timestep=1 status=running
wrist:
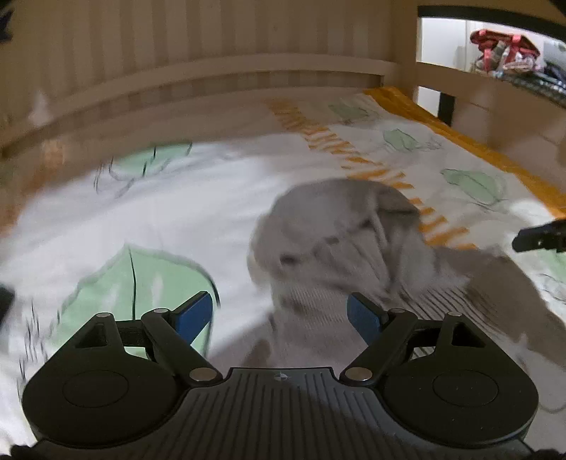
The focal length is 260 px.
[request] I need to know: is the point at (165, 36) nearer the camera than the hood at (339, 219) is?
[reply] Nope.
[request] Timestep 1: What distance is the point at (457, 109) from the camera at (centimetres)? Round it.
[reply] 68
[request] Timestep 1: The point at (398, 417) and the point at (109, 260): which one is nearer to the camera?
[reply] point at (398, 417)
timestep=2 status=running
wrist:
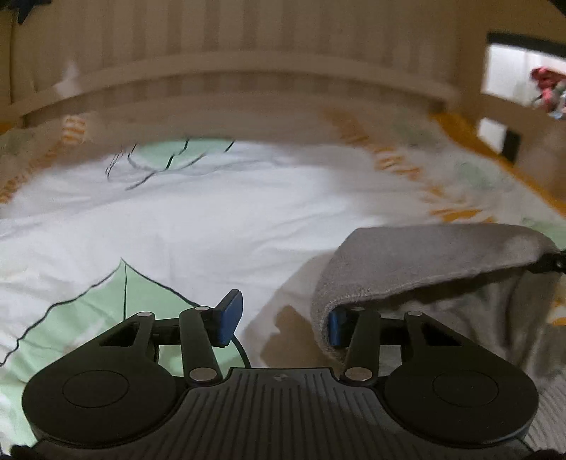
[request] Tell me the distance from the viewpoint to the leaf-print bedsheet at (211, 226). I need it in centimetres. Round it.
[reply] 27
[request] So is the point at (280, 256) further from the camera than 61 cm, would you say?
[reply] Nope.
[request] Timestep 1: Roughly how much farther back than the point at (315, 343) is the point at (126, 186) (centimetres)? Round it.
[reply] 25
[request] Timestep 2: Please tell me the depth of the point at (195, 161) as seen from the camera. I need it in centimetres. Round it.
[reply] 40
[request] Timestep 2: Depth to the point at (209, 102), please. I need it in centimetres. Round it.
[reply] 67
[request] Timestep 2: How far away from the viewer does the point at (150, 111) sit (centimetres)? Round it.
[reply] 64
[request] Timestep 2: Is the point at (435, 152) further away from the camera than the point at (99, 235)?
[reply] Yep.
